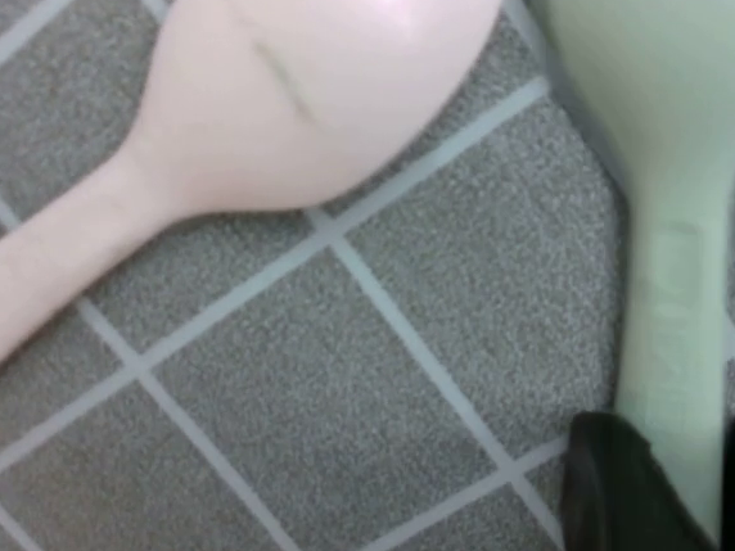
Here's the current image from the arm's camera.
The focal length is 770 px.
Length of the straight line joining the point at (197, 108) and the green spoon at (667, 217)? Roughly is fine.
Roughly 66 mm.
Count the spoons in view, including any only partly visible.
Two spoons
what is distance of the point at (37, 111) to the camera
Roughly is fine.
The depth is 114 mm.
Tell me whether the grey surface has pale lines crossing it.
Yes, pale lines cross the grey surface.
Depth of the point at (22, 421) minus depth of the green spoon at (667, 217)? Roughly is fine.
The point at (22, 421) is 25 mm farther back.
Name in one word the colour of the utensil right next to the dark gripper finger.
Green
